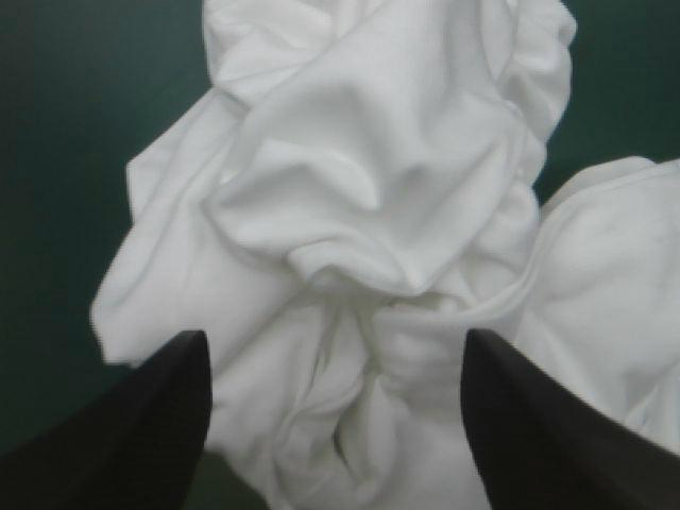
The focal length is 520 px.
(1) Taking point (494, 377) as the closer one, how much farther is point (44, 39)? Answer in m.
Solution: 0.101m.
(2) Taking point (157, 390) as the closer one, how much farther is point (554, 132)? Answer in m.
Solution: 0.119m.
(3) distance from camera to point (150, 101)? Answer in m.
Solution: 0.200m.
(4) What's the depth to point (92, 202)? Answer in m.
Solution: 0.206m.
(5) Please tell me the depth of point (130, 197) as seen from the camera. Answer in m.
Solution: 0.204m.
